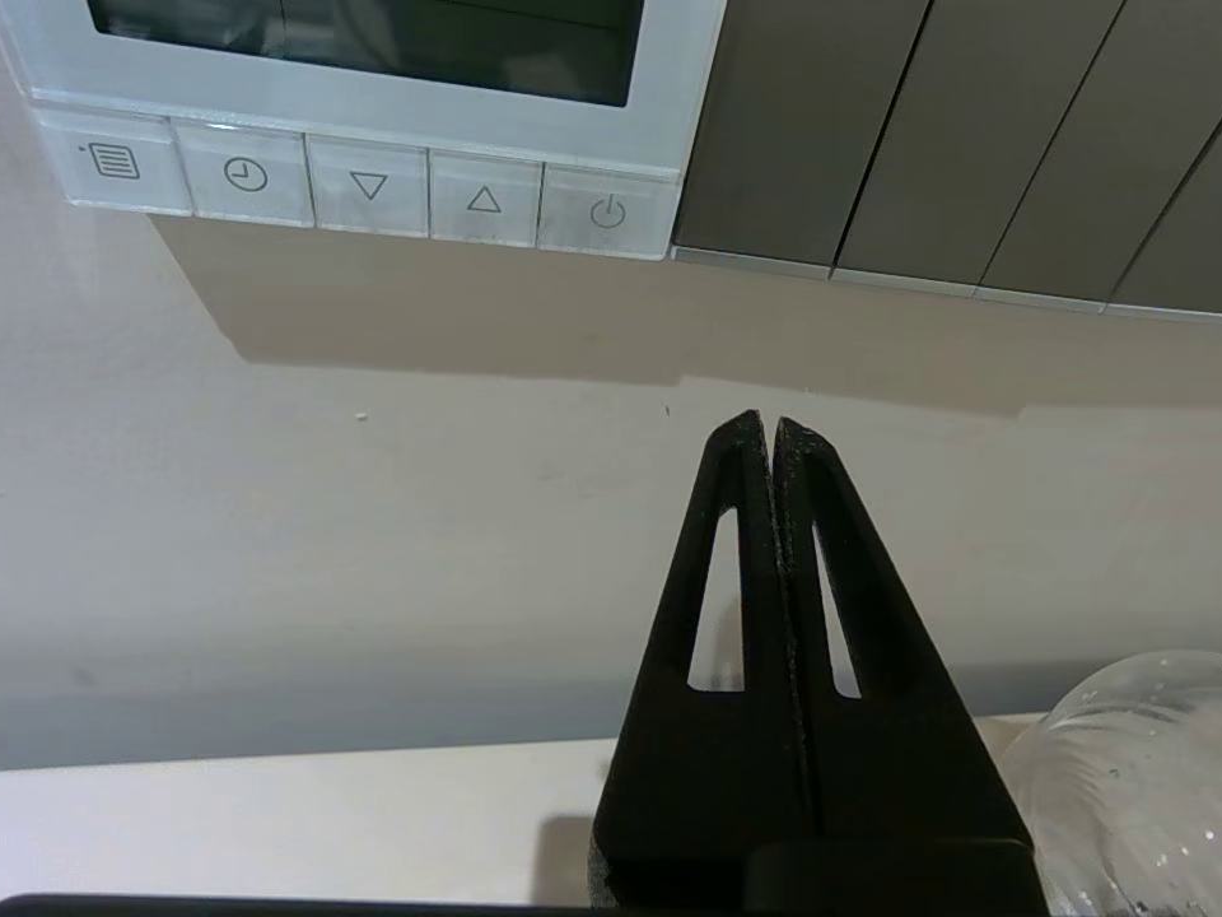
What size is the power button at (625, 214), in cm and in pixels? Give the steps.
Real size ≈ 2.0 cm
Endpoints: (542, 206), (672, 219)
Apparent size = √((672 - 542)² + (219 - 206)²) = 131 px
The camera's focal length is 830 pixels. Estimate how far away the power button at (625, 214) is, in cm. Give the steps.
Depth = focal length · real size / apparent size = 830 · 2.0 / 131 = 12.7 cm
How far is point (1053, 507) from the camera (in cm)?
24.3
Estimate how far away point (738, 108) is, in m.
0.12
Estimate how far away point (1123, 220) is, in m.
0.14
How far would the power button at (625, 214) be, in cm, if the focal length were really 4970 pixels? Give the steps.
Depth = focal length · real size / apparent size = 4970 · 2.0 / 131 = 75.9 cm
